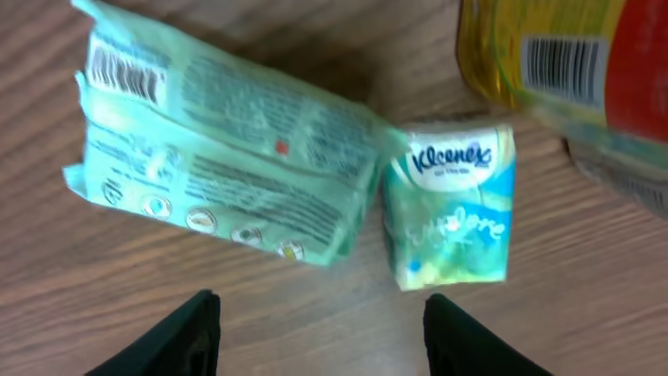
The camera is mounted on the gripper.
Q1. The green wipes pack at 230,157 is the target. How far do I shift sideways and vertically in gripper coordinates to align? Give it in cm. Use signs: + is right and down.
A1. [-3.8, -2.9]

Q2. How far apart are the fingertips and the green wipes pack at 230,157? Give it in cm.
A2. 6.6

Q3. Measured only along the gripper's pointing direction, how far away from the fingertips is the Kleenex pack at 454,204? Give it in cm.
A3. 4.8

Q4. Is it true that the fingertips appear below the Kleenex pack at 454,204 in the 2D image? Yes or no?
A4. yes

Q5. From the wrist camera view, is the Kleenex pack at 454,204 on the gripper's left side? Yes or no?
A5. no

